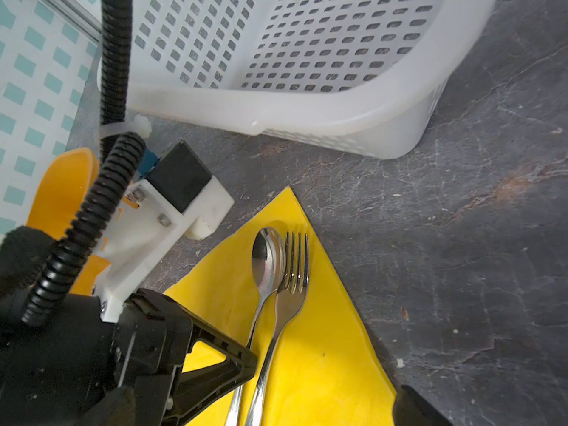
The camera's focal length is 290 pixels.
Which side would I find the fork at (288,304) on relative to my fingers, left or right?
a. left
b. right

b.

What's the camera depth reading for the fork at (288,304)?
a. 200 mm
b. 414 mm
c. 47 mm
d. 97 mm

a.

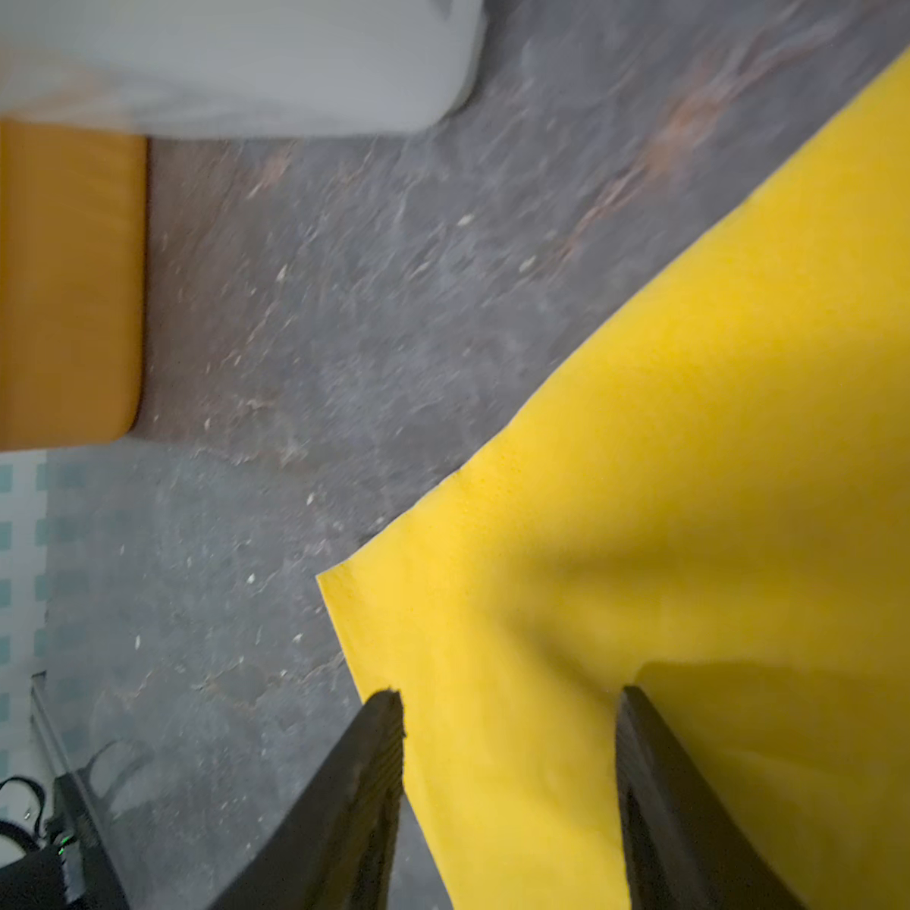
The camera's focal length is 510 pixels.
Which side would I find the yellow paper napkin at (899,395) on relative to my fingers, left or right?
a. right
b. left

a.

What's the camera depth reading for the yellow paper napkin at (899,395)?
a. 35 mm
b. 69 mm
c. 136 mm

b.

